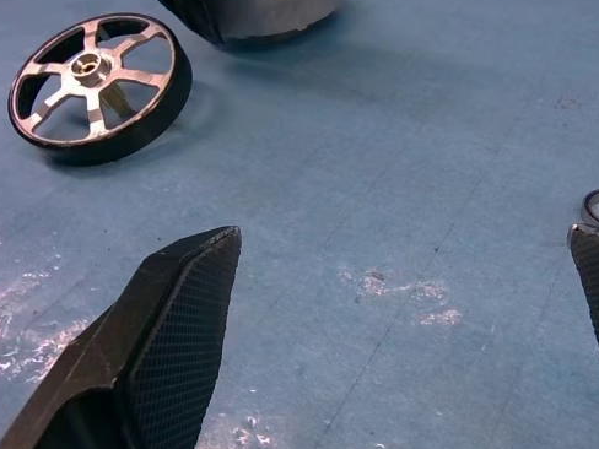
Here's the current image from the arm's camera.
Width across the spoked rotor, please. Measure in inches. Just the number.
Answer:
3.3
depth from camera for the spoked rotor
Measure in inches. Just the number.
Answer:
9.2
